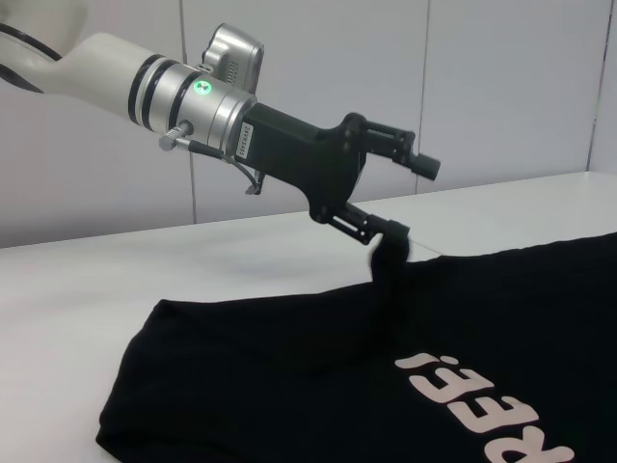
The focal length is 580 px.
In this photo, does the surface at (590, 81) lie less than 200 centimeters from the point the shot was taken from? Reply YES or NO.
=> YES
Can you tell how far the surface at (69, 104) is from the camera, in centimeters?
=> Close to 75.5 centimeters.
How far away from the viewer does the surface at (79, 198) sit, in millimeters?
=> About 792 millimeters.
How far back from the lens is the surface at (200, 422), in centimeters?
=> 36.2 centimeters.
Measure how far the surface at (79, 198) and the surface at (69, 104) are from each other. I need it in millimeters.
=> Close to 123 millimeters.
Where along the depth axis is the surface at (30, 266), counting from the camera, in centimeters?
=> The depth is 64.4 centimeters.
